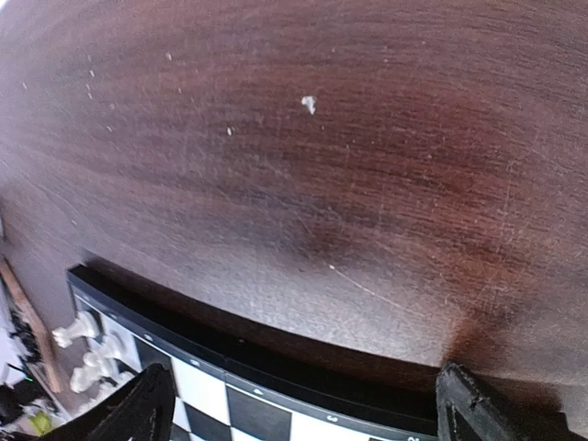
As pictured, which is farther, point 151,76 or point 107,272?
point 107,272

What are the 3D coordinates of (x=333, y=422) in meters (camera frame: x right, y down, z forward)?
(0.013, 0.075, 0.098)

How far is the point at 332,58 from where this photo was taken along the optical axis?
8.9 cm

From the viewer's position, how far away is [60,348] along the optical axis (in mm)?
281

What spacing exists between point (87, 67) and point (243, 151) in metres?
0.128

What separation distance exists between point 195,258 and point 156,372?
2.24 inches

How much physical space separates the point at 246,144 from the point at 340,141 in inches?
1.35

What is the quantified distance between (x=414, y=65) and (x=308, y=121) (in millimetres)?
38

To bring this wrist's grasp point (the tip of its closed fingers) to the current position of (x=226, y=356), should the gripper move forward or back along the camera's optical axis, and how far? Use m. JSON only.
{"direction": "forward", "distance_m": 0.027}

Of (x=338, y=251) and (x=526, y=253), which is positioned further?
(x=338, y=251)

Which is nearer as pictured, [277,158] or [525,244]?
[525,244]

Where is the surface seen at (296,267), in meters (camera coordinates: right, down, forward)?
(-0.001, 0.018, 0.112)

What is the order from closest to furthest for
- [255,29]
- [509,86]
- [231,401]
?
1. [509,86]
2. [255,29]
3. [231,401]

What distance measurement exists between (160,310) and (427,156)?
5.62 inches

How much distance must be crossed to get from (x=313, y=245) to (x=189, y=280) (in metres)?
0.066

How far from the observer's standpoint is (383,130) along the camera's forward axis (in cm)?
8.8

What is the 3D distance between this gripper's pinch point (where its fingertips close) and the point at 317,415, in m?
0.021

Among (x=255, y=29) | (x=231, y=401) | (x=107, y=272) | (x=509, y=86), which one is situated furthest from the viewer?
(x=107, y=272)

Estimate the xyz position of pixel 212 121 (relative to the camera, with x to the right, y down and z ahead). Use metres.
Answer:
(-0.033, -0.037, 0.112)

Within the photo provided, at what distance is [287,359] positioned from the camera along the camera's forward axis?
0.402 feet

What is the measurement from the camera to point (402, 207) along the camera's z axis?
9.1cm

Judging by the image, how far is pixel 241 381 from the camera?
0.111 meters

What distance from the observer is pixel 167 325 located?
0.133 metres

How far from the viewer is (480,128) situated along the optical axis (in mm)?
76

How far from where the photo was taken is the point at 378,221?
9.5cm

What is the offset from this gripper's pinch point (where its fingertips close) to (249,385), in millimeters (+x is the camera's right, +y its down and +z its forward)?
(-21, 11, 18)

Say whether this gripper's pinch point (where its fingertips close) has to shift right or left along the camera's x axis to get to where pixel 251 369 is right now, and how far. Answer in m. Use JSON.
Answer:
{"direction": "left", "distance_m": 0.021}
